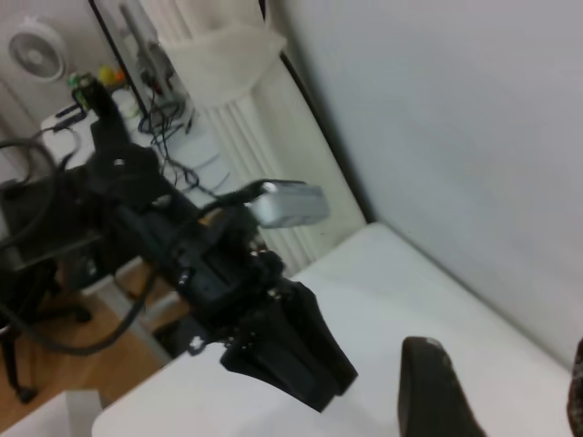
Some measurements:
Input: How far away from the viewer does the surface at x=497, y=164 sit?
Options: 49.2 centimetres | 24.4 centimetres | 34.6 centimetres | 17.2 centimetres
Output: 49.2 centimetres
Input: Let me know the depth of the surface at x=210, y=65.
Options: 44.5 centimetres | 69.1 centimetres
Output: 69.1 centimetres
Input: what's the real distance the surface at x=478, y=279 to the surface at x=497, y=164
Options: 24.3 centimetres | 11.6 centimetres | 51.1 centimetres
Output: 24.3 centimetres
